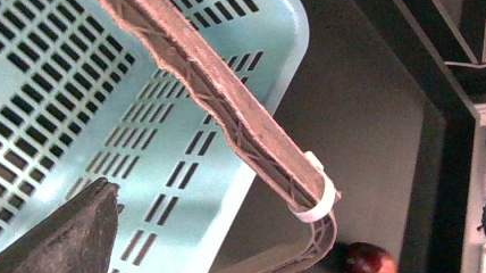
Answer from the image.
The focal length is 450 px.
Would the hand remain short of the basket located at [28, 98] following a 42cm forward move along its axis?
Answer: No
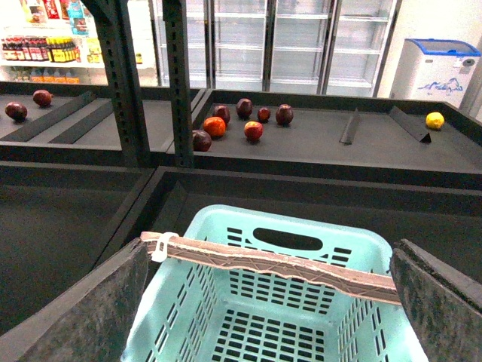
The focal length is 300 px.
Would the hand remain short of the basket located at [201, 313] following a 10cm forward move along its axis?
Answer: Yes
